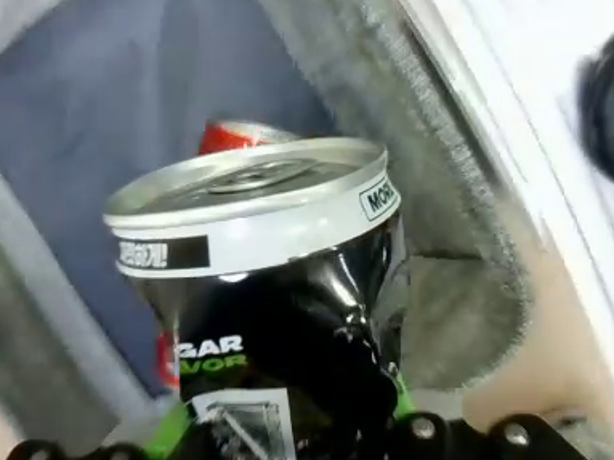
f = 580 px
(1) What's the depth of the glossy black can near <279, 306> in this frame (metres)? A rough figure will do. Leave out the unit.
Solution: 0.10
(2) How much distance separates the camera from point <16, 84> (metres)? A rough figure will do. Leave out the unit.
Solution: 0.27
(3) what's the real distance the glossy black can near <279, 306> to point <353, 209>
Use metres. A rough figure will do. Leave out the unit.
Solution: 0.02
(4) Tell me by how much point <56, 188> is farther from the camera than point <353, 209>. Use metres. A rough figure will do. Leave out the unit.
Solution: 0.18
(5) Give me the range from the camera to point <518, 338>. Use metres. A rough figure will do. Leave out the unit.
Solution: 0.22
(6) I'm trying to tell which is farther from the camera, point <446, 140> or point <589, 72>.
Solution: point <589, 72>
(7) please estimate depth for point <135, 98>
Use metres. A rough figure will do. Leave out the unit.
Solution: 0.28
